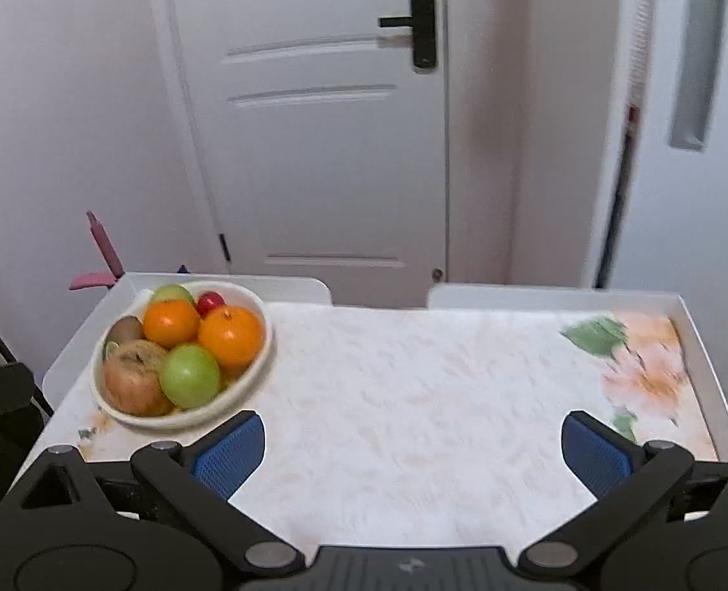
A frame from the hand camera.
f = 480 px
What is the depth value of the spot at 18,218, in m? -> 0.798 m or so.
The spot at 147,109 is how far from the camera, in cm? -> It's about 119.9 cm away.
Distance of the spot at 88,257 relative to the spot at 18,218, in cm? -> Straight line: 25.4 cm.
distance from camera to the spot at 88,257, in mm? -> That's 1039 mm.
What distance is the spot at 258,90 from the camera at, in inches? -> Somewhere near 49.1 in.
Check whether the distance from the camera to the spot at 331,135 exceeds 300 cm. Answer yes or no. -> no
